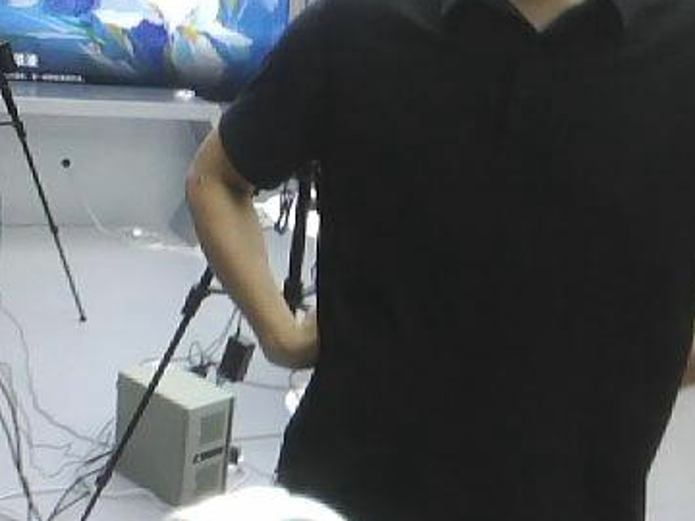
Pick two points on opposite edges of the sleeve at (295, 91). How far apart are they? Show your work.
Physical size ≈ 8.9 cm
Edges: (263, 68), (327, 115)
Size in the image = √((327 - 263)² + (115 - 68)²) = 79 px
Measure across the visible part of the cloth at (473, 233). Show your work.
Physical size ≈ 53.0 cm
Edges: (246, 92), (684, 364)
Size in the image = √((684 - 246)² + (364 - 92)²) = 516 px
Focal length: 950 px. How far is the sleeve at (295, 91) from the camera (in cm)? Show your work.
Depth = focal length × physical size / size in the image = 950 × 8.9 / 79 = 107.0 cm
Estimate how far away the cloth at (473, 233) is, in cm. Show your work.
Depth = focal length × physical size / size in the image = 950 × 53.0 / 516 = 97.6 cm
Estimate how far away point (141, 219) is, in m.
5.09
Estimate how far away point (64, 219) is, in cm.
502.4
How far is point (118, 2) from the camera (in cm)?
457.9
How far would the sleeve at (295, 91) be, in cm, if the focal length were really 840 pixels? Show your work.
Depth = focal length × physical size / size in the image = 840 × 8.9 / 79 = 94.6 cm
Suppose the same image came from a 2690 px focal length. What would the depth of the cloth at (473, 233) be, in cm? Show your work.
Depth = focal length × physical size / size in the image = 2690 × 53.0 / 516 = 276.3 cm
